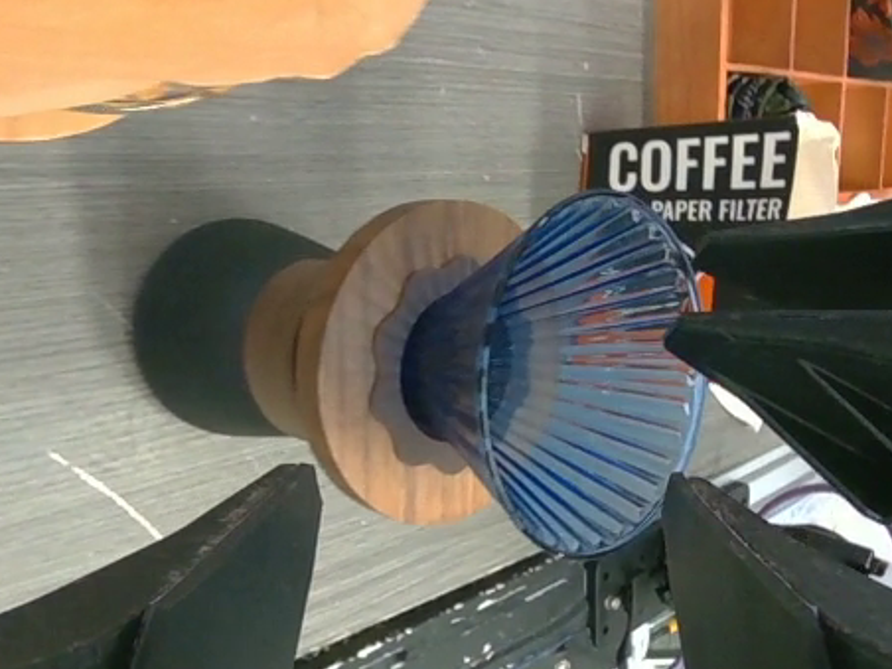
<question>From the camera, how far is the wooden disc at (427, 233)? (Unit: mm)</question>
<answer>The camera is 243 mm from the wooden disc at (427, 233).</answer>
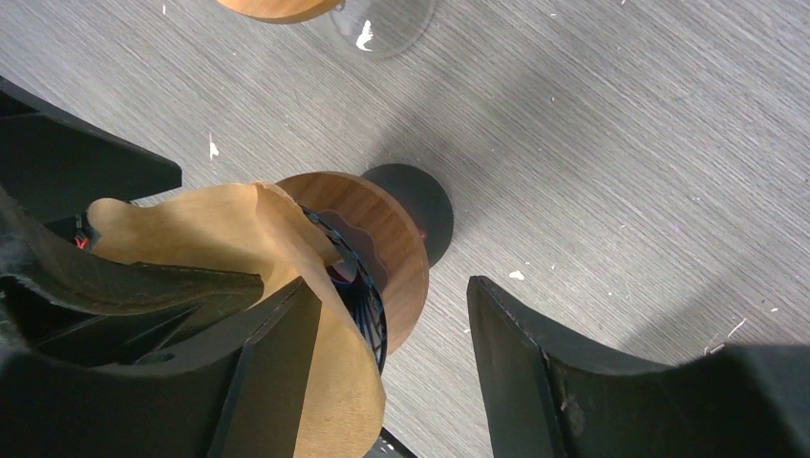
<question>From the camera, how far is the brown paper coffee filter at (234, 228)? (Unit: mm)</question>
<answer>The camera is 127 mm from the brown paper coffee filter at (234, 228).</answer>
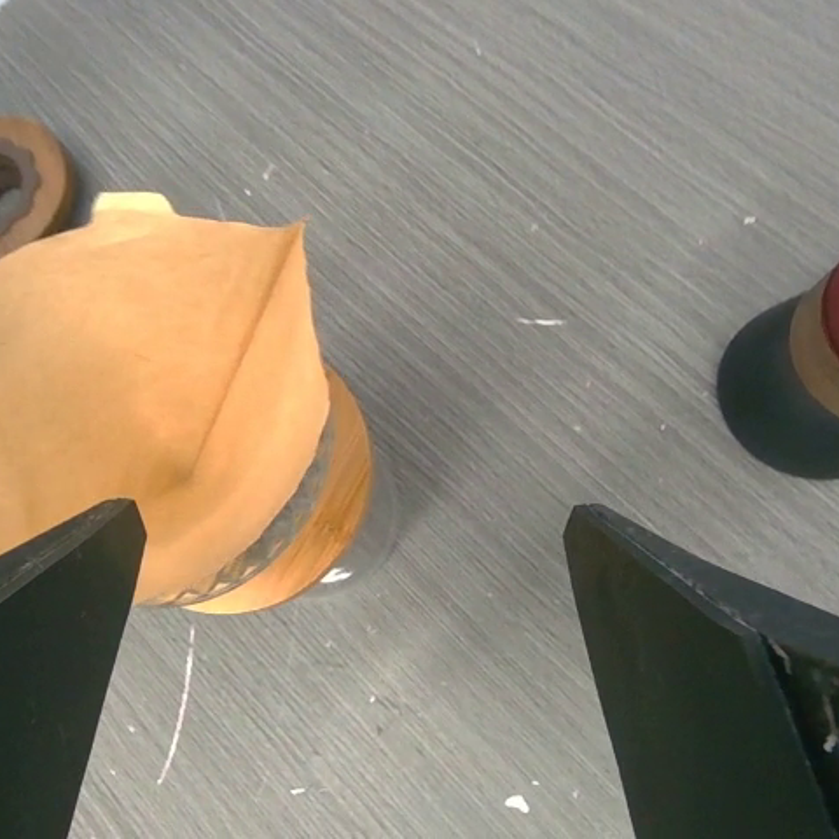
<question>From the camera, how far is the brown coffee filter at (128, 371)? (Unit: mm)</question>
<answer>The camera is 171 mm from the brown coffee filter at (128, 371).</answer>
